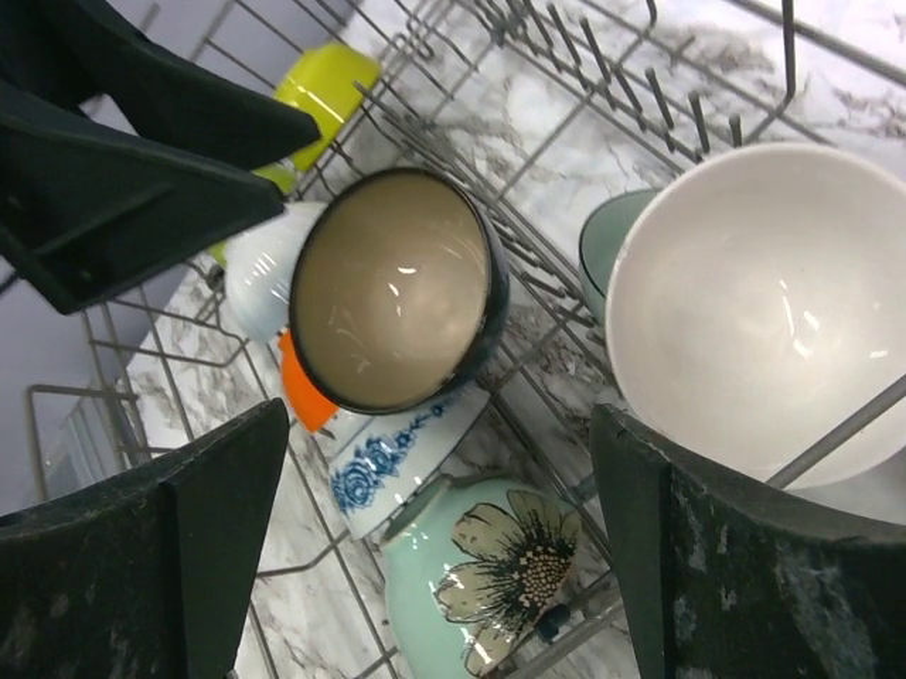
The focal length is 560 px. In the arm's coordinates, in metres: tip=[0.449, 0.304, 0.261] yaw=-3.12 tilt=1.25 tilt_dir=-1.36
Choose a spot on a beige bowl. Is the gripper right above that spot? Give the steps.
Beige bowl: at (401, 283)
Going straight down, the gripper lands at: (644, 479)
Error right in the image ≈ -0.080 m
Error up in the image ≈ 0.096 m
Image right, in the arm's axes = (cos(yaw), sin(yaw)) = (cos(-3.12), sin(-3.12)) = (-1.000, -0.022)
Image up, in the arm's axes = (-sin(yaw), cos(yaw)) = (0.022, -1.000)
Move = error right · image right + error up · image up = -0.080 · (-1.000, -0.022) + 0.096 · (0.022, -1.000) = (0.082, -0.094) m
Goal = tip + move = (0.449, 0.304) + (0.082, -0.094) = (0.531, 0.210) m
Length of the move = √(0.082² + (-0.094)²) = 0.125 m
Lined up (within 0.02 m)? 0.125 ≥ 0.02, so no
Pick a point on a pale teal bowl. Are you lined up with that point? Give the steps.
Pale teal bowl: at (479, 550)
Going straight down, the gripper lands at: (644, 479)
Error right in the image ≈ -0.049 m
Error up in the image ≈ -0.037 m
Image right, in the arm's axes = (cos(yaw), sin(yaw)) = (cos(-3.12), sin(-3.12)) = (-1.000, -0.022)
Image up, in the arm's axes = (-sin(yaw), cos(yaw)) = (0.022, -1.000)
Move = error right · image right + error up · image up = -0.049 · (-1.000, -0.022) + (-0.037) · (0.022, -1.000) = (0.048, 0.038) m
Goal = tip + move = (0.449, 0.304) + (0.048, 0.038) = (0.497, 0.342) m
Length of the move = √(0.048² + 0.038²) = 0.061 m
Lined up (within 0.02 m)? 0.061 ≥ 0.02, so no
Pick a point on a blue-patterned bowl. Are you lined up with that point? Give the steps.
Blue-patterned bowl: at (391, 453)
Going straight down, the gripper lands at: (644, 479)
Error right in the image ≈ -0.097 m
Error up in the image ≈ 0.010 m
Image right, in the arm's axes = (cos(yaw), sin(yaw)) = (cos(-3.12), sin(-3.12)) = (-1.000, -0.022)
Image up, in the arm's axes = (-sin(yaw), cos(yaw)) = (0.022, -1.000)
Move = error right · image right + error up · image up = -0.097 · (-1.000, -0.022) + 0.010 · (0.022, -1.000) = (0.097, -0.008) m
Goal = tip + move = (0.449, 0.304) + (0.097, -0.008) = (0.546, 0.296) m
Length of the move = √(0.097² + (-0.008)²) = 0.097 m
Lined up (within 0.02 m)? 0.097 ≥ 0.02, so no
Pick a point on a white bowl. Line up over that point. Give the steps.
White bowl: at (756, 324)
Going straight down, the gripper lands at: (644, 479)
Error right in the image ≈ 0.079 m
Error up in the image ≈ 0.040 m
Image right, in the arm's axes = (cos(yaw), sin(yaw)) = (cos(-3.12), sin(-3.12)) = (-1.000, -0.022)
Image up, in the arm's axes = (-sin(yaw), cos(yaw)) = (0.022, -1.000)
Move = error right · image right + error up · image up = 0.079 · (-1.000, -0.022) + 0.040 · (0.022, -1.000) = (-0.078, -0.042) m
Goal = tip + move = (0.449, 0.304) + (-0.078, -0.042) = (0.371, 0.262) m
Length of the move = √((-0.078)² + (-0.042)²) = 0.089 m
Lined up before the move (within 0.02 m)? 0.089 ≥ 0.02, so no
